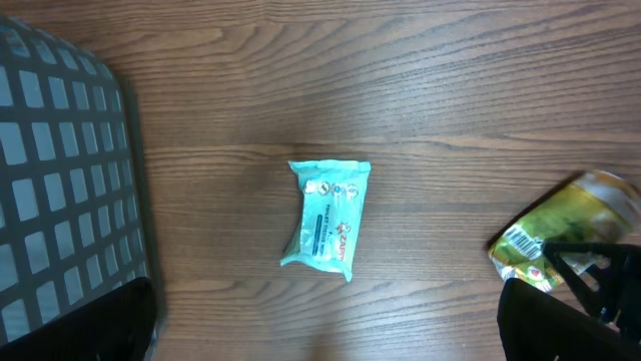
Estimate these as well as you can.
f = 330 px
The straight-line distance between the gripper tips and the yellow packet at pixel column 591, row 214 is 35.2 cm.
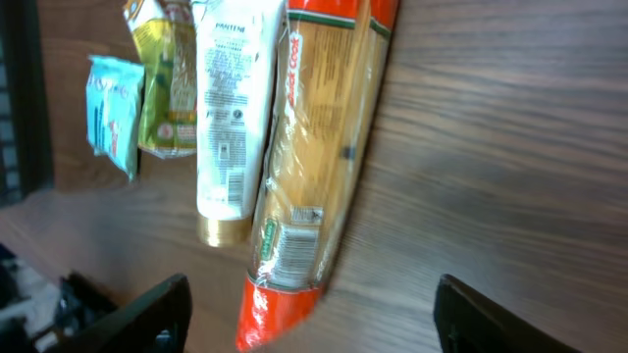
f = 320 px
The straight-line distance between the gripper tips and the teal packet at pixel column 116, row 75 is 35.5 cm.
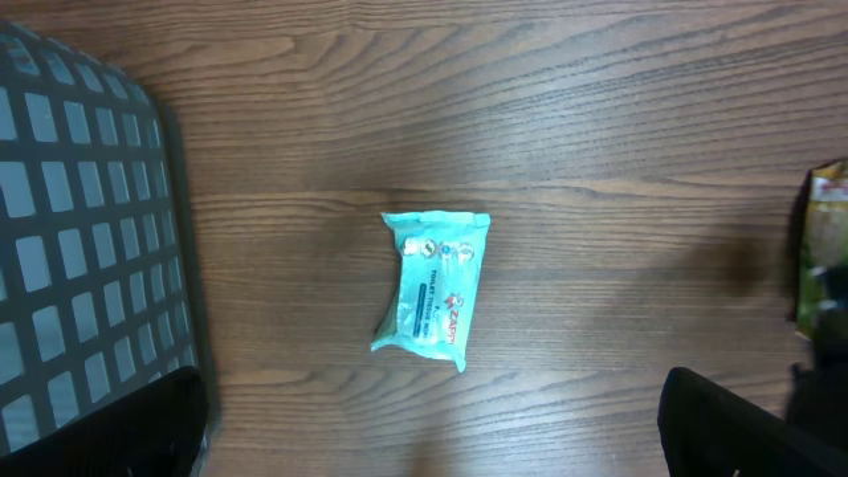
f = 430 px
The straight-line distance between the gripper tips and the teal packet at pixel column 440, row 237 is 25.0 cm.
